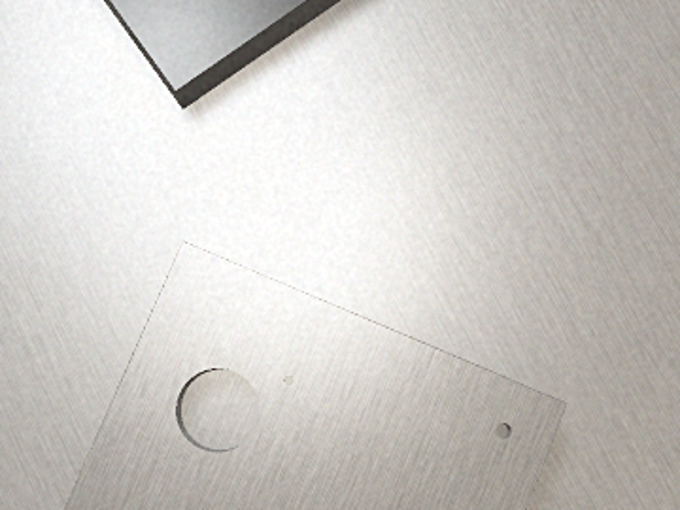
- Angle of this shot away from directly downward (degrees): 9
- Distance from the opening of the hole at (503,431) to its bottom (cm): 0.7
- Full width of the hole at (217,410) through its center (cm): 3.4
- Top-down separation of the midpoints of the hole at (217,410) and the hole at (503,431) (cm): 11.8
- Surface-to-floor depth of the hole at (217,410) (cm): 1.6
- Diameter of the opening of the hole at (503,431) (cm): 0.7
